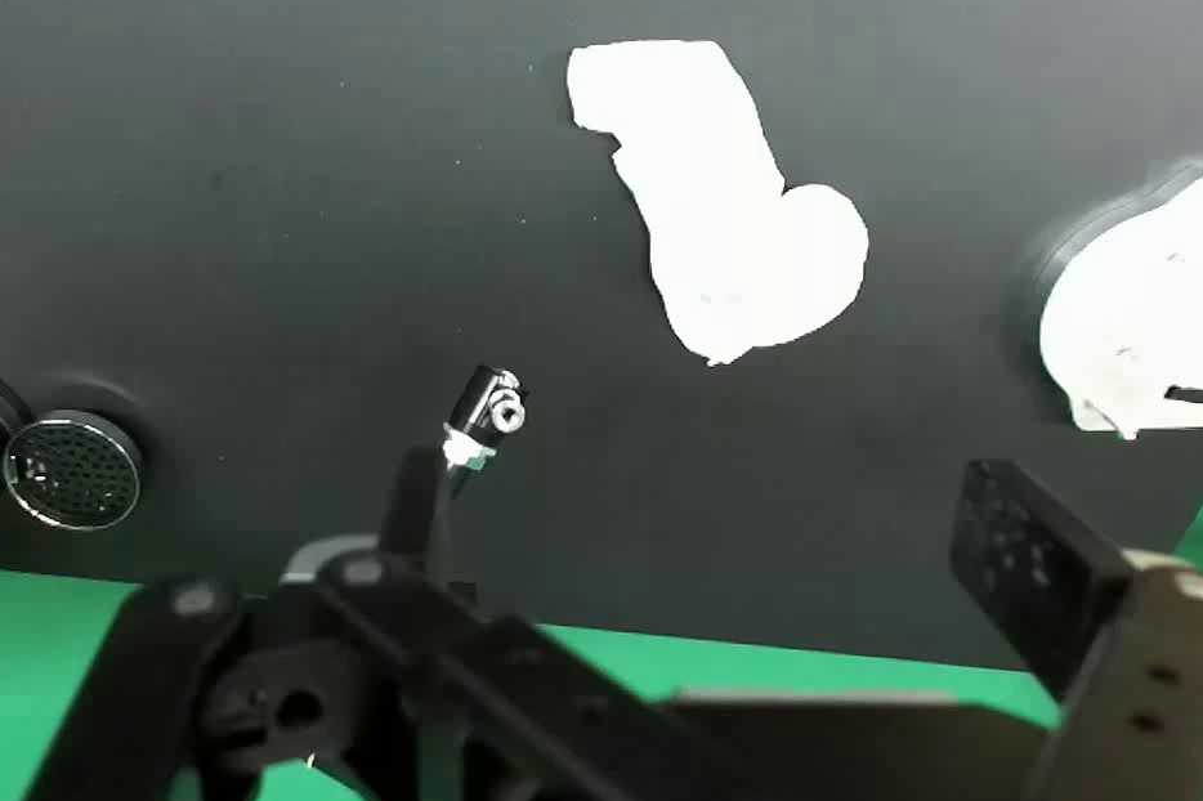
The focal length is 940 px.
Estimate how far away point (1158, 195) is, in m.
0.61
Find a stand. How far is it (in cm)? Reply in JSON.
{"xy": [481, 410], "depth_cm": 49.3}
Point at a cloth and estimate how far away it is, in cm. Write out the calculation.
Pixel: (711, 207)
Endpoints: (658, 40), (797, 338)
Size in the image = √((797 - 658)² + (338 - 40)²) = 329 px
True size ≈ 22.2 cm
Depth = focal length × true size / size in the image = 940 × 22.2 / 329 = 63.4 cm
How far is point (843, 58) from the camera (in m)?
0.56
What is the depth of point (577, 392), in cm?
66.8
